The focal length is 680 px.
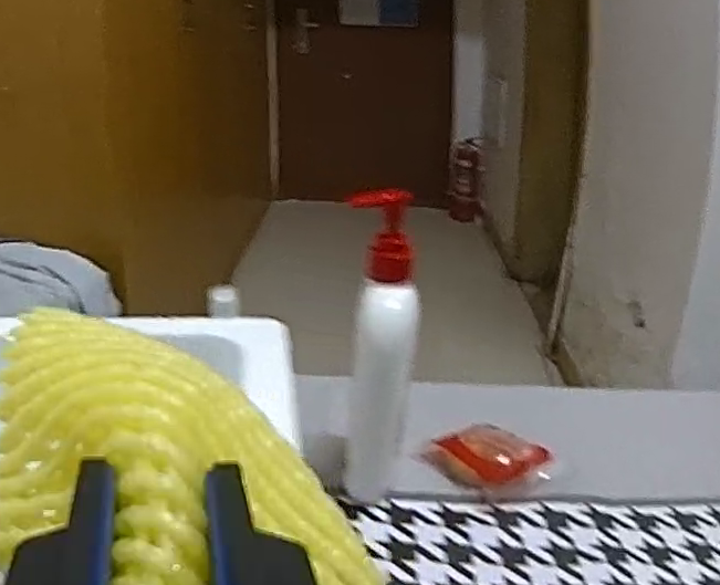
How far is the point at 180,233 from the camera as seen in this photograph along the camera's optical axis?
6.518 feet

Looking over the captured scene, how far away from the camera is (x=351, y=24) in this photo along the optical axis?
11.975ft

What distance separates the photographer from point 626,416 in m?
0.557

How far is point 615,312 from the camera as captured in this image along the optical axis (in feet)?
5.910

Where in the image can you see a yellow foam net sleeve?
(137,440)

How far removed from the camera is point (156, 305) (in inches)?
69.27

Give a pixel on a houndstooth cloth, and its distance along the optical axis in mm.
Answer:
[602, 551], 406 mm

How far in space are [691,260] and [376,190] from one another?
2768 mm

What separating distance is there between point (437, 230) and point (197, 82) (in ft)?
6.073

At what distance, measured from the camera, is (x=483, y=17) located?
11.746ft

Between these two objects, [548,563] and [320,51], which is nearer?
[548,563]

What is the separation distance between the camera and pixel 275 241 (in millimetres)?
3337

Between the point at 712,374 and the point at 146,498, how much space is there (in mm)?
1587

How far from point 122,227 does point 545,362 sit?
1.538 meters

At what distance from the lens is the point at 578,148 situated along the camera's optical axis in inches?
92.81

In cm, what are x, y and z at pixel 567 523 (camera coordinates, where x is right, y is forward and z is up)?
(14.9, 43.1, -15.1)

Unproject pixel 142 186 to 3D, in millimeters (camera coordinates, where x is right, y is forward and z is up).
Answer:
(-526, 1585, 264)

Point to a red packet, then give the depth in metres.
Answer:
[491, 457], 0.460 metres

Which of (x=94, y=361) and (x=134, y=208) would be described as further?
(x=134, y=208)
